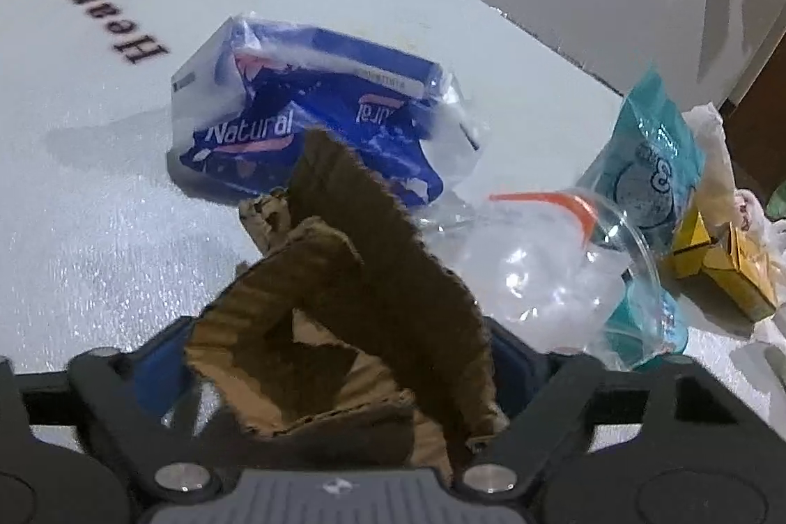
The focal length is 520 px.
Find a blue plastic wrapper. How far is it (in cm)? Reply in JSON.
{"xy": [261, 81], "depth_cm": 22.0}
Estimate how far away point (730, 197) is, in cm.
27.5
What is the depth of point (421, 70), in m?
0.24
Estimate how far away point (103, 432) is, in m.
0.07
